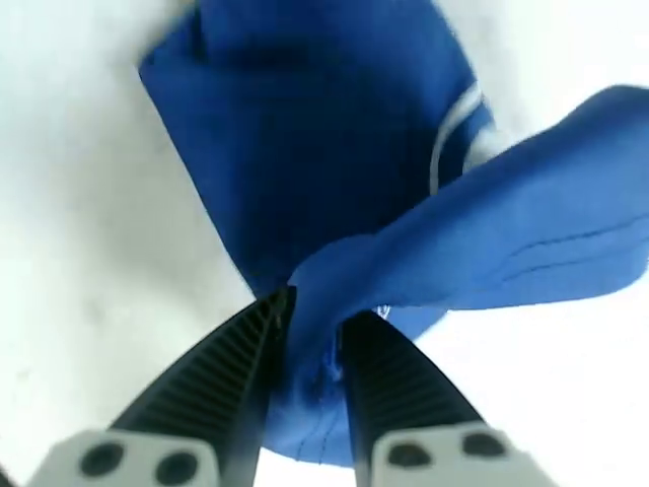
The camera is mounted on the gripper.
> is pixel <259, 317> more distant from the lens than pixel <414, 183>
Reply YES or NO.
NO
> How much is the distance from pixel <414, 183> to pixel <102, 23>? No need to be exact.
141 mm
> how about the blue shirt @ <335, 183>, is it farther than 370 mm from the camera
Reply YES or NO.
NO
